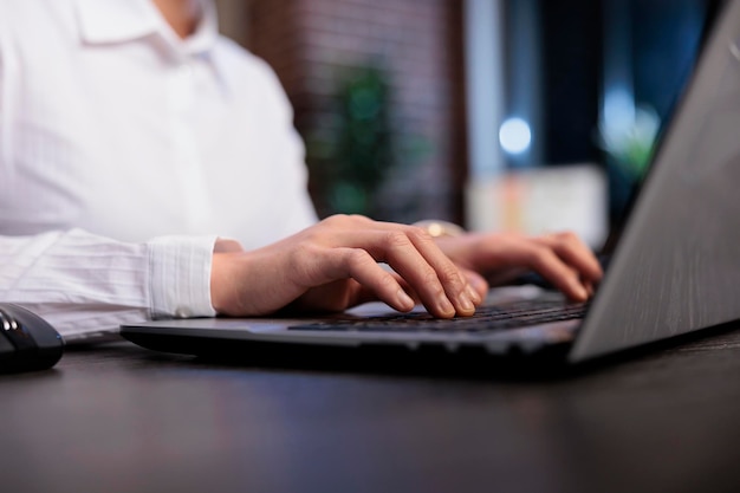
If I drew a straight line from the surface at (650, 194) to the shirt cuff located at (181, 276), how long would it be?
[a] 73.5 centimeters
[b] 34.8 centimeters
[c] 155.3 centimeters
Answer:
b
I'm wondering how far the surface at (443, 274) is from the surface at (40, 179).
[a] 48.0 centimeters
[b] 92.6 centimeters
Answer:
a
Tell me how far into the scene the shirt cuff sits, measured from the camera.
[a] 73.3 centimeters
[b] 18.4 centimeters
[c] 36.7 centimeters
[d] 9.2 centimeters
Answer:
a
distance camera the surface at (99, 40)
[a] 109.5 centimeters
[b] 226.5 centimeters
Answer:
a
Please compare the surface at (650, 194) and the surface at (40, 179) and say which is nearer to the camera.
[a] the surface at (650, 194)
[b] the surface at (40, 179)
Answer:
a
